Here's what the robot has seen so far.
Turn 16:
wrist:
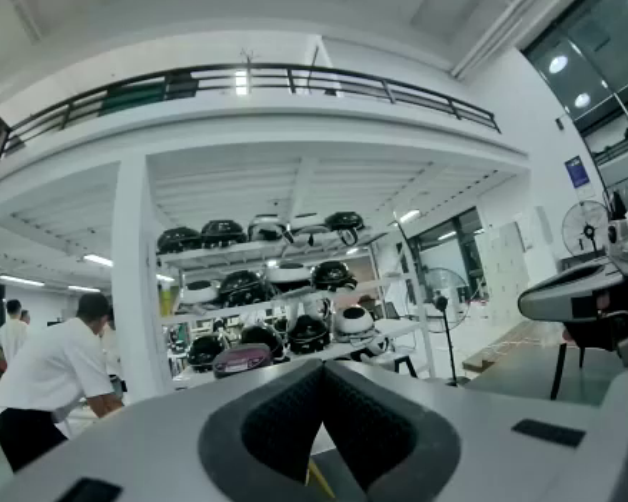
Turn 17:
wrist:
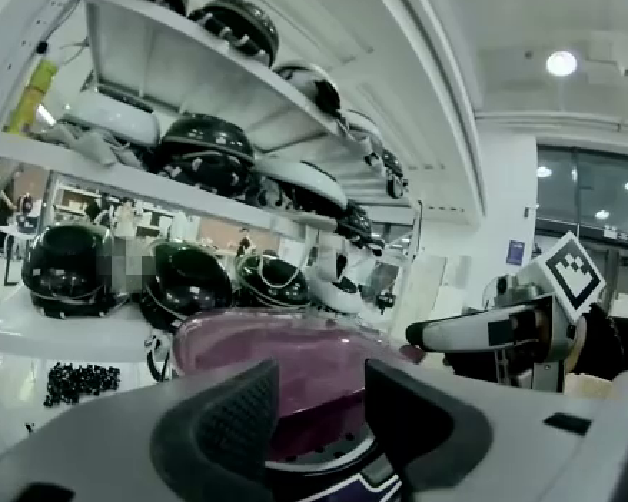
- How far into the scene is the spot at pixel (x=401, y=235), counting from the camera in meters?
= 5.07
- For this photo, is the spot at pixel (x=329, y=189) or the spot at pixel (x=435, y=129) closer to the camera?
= spot at pixel (x=329, y=189)
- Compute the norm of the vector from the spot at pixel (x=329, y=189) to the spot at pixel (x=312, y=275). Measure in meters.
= 0.54
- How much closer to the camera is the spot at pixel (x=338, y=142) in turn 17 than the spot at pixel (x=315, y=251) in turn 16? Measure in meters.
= 1.37
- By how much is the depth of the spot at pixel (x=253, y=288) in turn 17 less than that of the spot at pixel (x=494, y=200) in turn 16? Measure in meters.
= 2.61
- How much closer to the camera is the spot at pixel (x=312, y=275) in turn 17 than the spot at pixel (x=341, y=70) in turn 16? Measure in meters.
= 1.10
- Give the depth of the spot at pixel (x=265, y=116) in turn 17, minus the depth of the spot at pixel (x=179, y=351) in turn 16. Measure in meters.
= -2.77
